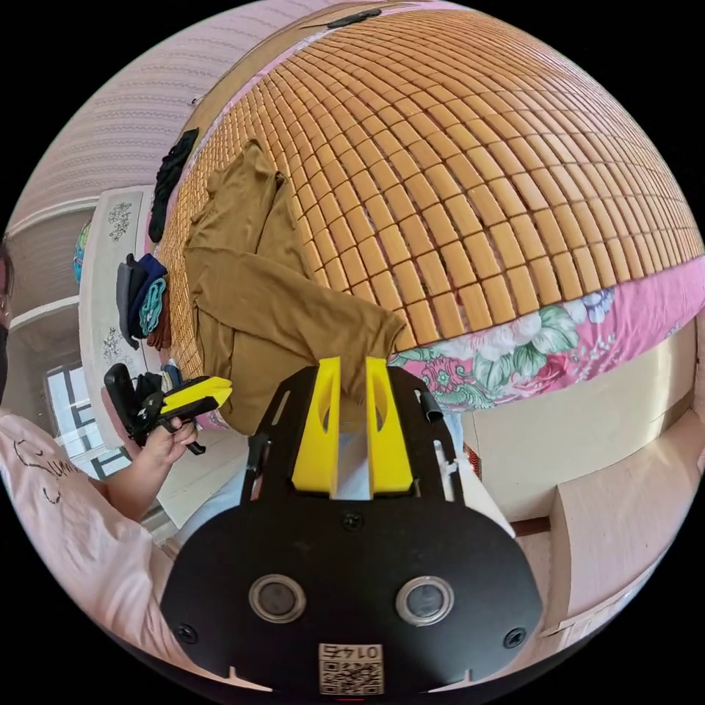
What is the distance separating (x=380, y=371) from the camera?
10.4 centimetres

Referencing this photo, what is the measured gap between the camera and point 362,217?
16.8 cm

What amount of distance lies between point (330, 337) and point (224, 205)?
1.152 feet

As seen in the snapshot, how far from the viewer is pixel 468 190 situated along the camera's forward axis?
0.117 meters

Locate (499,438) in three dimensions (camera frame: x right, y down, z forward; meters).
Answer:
(0.519, 0.271, 0.592)

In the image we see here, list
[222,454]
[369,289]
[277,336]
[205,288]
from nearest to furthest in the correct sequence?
[369,289] → [277,336] → [205,288] → [222,454]

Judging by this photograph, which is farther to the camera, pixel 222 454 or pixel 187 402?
pixel 222 454

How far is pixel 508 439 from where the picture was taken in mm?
576

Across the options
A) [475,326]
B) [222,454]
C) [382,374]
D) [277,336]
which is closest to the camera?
[382,374]

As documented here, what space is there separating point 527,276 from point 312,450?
182 millimetres

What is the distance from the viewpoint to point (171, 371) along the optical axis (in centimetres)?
60.0

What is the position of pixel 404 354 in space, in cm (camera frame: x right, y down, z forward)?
(4.7, -0.7, 18.8)

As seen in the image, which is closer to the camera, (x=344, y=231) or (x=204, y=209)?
(x=344, y=231)

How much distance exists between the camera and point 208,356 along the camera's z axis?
1.272ft

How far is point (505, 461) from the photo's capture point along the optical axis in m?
0.600

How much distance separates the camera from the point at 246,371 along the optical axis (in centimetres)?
32.8

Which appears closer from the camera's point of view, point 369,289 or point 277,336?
point 369,289

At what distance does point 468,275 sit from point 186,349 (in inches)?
27.55

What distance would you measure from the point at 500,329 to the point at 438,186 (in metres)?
0.131

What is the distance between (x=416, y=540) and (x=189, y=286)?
606 millimetres

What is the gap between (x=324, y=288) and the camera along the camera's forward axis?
206 mm

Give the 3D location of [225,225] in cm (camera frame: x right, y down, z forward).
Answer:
(-23.3, -24.7, 28.5)

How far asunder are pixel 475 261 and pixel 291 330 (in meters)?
0.212
